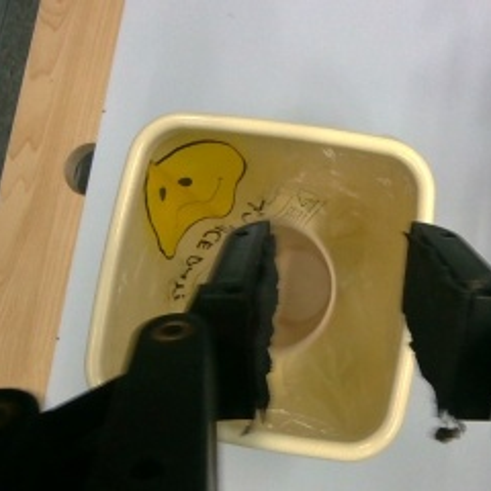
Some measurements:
1. Give me the range from the camera to the yellow smiley at (193, 189). Round it.
11 inches
